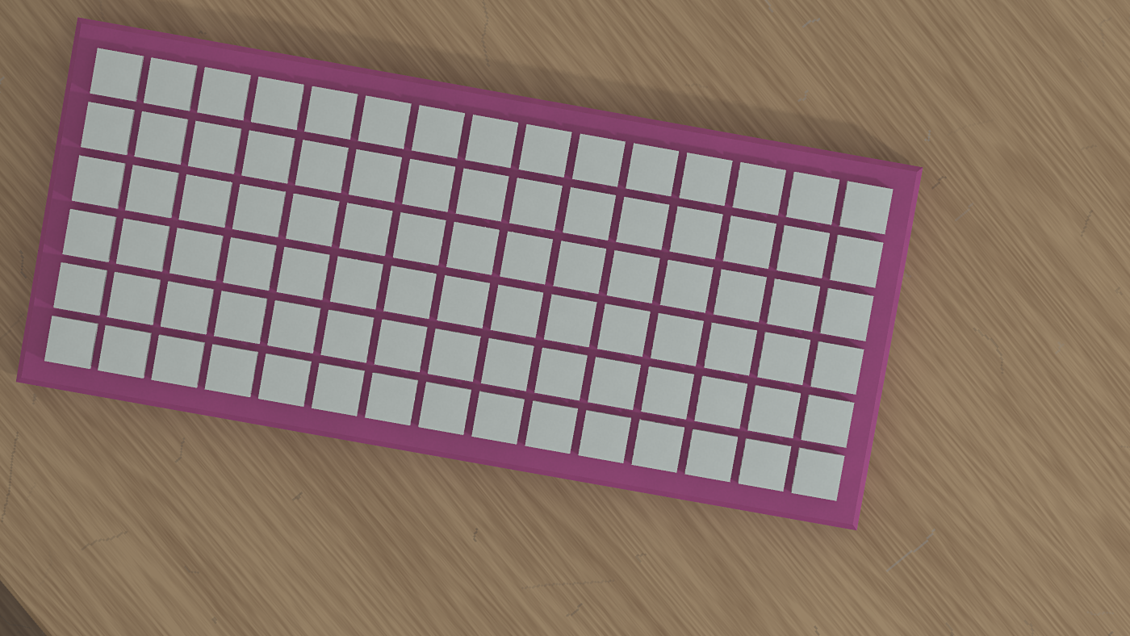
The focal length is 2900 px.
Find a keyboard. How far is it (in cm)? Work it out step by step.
Position in the image: (468, 274)
Edge pixels: (47, 199), (888, 348)
Size in pixels = √((888 − 47)² + (348 − 199)²) = 854 px
True size ≈ 30.0 cm
Depth = focal length × true size ÷ size in pixels = 2900 × 30.0 ÷ 854 = 101.9 cm
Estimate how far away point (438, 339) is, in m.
1.016
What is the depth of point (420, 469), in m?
1.035
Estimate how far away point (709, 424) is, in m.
1.020
